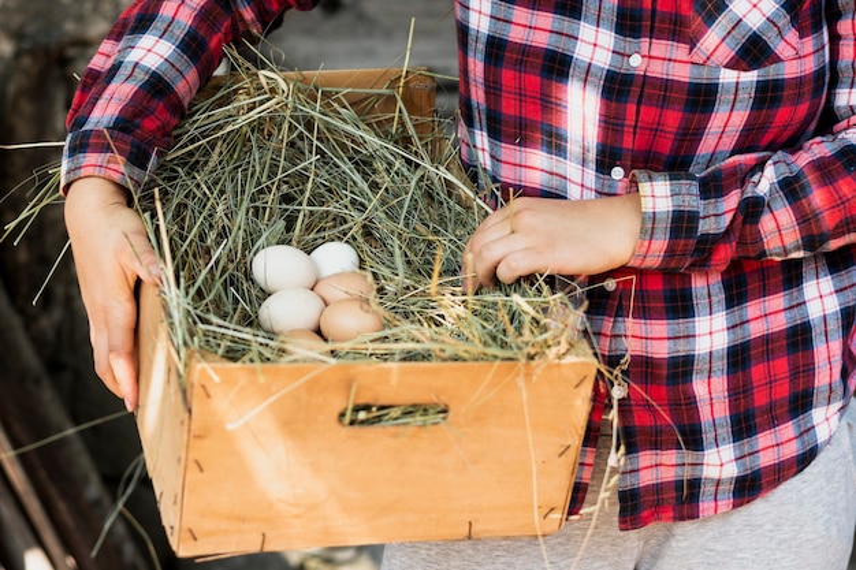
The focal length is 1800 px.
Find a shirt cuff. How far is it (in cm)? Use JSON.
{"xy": [666, 220], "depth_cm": 150.0}
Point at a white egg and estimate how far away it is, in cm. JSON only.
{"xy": [290, 310], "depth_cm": 154.5}
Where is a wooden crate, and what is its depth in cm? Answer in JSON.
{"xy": [334, 468], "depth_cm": 139.0}
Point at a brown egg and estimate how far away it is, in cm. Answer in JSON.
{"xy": [343, 286], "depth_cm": 159.5}
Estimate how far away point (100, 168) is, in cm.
156.8
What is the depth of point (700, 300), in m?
1.58
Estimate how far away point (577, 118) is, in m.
1.58
